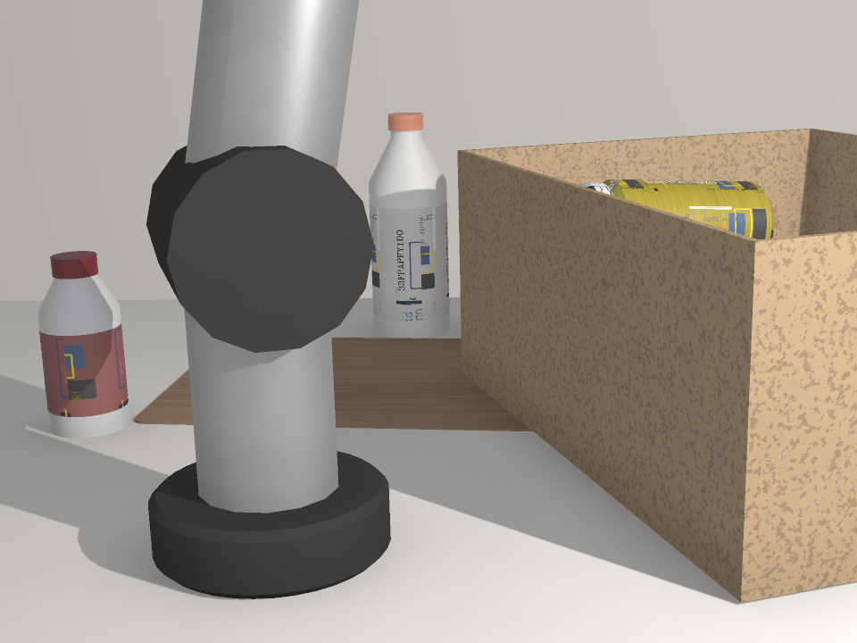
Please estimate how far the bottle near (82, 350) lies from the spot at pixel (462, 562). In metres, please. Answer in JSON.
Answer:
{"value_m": 0.324}
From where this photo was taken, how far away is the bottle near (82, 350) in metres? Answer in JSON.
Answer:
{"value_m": 0.805}
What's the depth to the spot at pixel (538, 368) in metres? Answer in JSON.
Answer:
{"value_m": 0.783}
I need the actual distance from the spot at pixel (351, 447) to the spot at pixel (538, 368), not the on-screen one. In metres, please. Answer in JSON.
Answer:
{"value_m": 0.131}
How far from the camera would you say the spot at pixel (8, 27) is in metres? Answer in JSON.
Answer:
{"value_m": 4.001}
